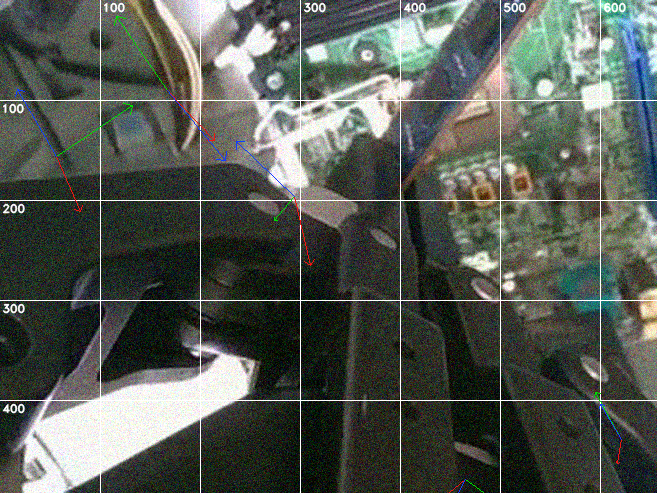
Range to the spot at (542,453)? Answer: 8 cm, roughly.
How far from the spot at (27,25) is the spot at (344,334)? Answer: I get 32 cm.
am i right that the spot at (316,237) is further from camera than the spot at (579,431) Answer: yes
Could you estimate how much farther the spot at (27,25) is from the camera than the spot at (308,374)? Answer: 26 cm, approximately.
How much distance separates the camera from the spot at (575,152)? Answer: Its depth is about 38 cm.
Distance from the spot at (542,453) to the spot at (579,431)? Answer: Around 1 cm.
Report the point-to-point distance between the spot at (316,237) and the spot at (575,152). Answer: Roughly 29 cm.
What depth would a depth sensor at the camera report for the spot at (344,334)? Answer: 9 cm or so.
